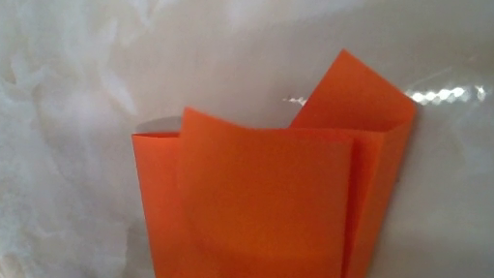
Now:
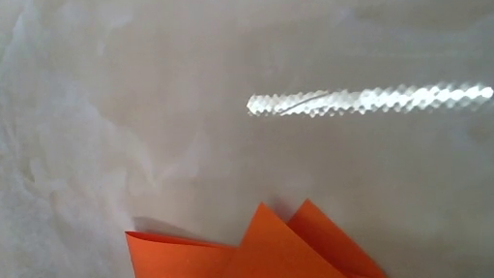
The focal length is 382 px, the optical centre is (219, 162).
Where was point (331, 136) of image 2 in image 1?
out of view
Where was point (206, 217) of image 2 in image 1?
[207, 38]
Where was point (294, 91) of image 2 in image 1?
out of view
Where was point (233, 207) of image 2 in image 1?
[239, 11]
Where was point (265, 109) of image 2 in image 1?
out of view
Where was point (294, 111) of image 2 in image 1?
out of view
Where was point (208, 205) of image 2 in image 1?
[209, 22]
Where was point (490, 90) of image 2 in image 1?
out of view
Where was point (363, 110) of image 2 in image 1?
out of view
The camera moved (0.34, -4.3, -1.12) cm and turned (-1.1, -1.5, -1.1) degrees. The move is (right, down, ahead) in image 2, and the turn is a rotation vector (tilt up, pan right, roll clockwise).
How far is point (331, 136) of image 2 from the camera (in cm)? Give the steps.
Same point in image 1: out of view, so can't triangulate
Depth ≈ 6.9 cm
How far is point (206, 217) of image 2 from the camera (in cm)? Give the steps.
Same point in image 1: (207, 38)
Lens distortion: small
Without the rotation = (207, 38) rotated by (1.1, 1.5, 1.1) degrees = (219, 30)
Disparity in y = 30 − 217 = -187 px
Pixels from centre = 30 − 162 = -132 px
Depth = (focal length × move down − pixels from centre × move ahead) / disparity = (382 × (-4.3) − (-132) × (-1.12)) / (-187) = (-1642.6 − 147.84) / (-187) = -1790.44 / (-187) = 9.6 cm
